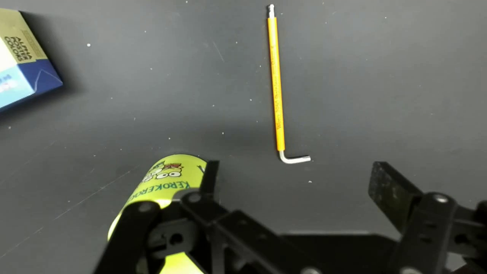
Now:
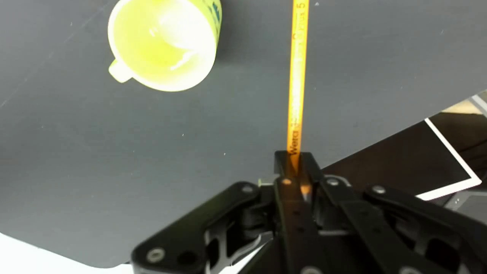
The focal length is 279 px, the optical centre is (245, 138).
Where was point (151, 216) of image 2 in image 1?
out of view
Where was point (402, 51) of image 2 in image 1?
hidden
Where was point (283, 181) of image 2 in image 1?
on the gripper
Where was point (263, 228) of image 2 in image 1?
on the gripper
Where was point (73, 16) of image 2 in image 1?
[72, 196]
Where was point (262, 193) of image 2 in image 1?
on the gripper
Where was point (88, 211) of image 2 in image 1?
out of view
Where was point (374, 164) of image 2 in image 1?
out of view
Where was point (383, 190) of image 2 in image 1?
on the gripper
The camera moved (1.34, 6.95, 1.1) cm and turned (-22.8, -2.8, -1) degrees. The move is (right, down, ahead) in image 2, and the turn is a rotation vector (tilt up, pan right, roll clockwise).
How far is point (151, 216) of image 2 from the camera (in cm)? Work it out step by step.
In image 1: out of view, so can't triangulate
Depth by eye ≈ 56.2 cm
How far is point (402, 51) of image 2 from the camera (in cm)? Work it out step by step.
In image 1: hidden, so can't triangulate
Depth by eye ≈ 33.2 cm
